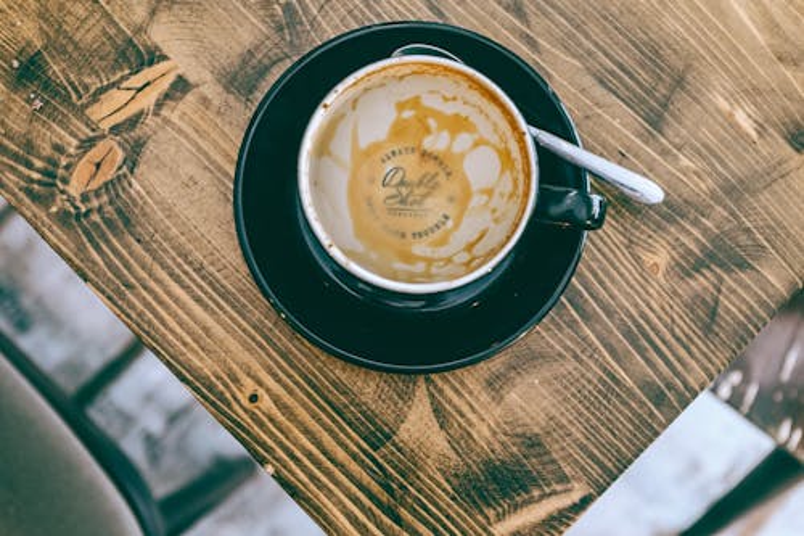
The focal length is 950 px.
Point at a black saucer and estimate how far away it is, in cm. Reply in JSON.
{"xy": [328, 296], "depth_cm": 39.9}
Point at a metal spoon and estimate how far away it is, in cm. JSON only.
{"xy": [568, 150], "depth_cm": 39.3}
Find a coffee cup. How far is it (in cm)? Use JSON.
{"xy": [423, 181], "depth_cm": 39.6}
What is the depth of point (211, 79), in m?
0.44
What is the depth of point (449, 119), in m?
0.39
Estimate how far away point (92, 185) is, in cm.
43.5
